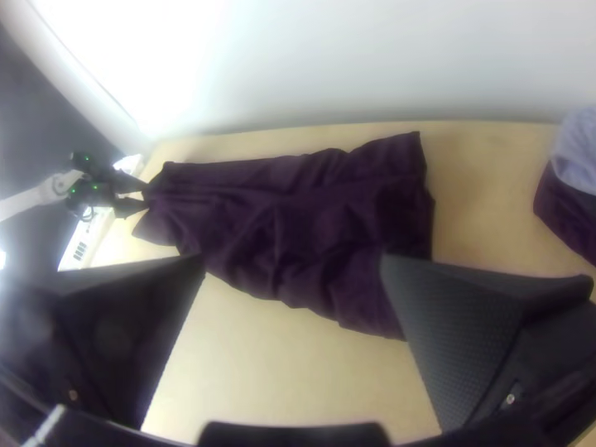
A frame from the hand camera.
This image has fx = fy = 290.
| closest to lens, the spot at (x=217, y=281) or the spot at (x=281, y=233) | the spot at (x=281, y=233) |
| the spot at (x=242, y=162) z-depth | 527 millimetres |
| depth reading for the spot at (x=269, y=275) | 347 millimetres |
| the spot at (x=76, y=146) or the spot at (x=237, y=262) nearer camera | the spot at (x=237, y=262) |
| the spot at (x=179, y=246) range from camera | 489 millimetres |
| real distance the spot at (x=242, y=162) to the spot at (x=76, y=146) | 1452 millimetres |
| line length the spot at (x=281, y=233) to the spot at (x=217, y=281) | 156 millimetres |
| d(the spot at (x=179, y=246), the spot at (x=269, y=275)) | 231 millimetres |
